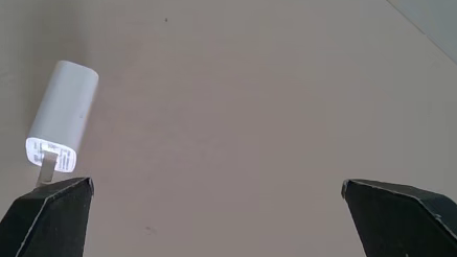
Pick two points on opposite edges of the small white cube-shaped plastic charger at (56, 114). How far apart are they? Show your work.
True span ≈ 2.4 cm
Opposite edges: (38, 109), (86, 122)
Span in pixels = sqrt((86 - 38)^2 + (122 - 109)^2) = 50 px
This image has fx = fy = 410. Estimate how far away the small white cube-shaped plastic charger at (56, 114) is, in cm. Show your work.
Depth = focal length * true span / span in pixels = 410 * 2.4 / 50 = 19.7 cm
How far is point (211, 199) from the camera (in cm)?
24.9
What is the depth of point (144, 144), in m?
0.25
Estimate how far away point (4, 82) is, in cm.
23.4
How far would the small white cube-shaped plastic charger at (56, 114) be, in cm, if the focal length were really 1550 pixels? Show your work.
Depth = focal length * true span / span in pixels = 1550 * 2.4 / 50 = 74.4 cm
